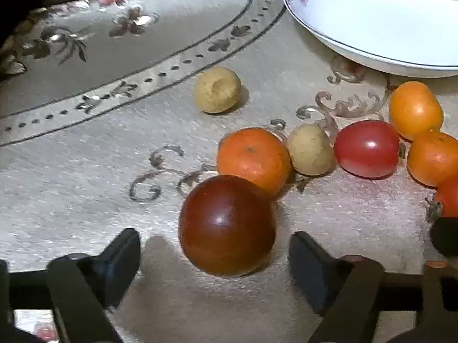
To get the tan fruit at (310, 147) to the position of the dark red tomato at (364, 145), move it in camera terms 1 inch right, 0 inches up and 0 inches back.
Toward the dark red tomato at (364, 145), the floral plate at (398, 15) must move in the image in this vertical direction: down.
Pushing the tan fruit at (310, 147) to the floral plate at (398, 15) moves it, in depth from the camera, farther
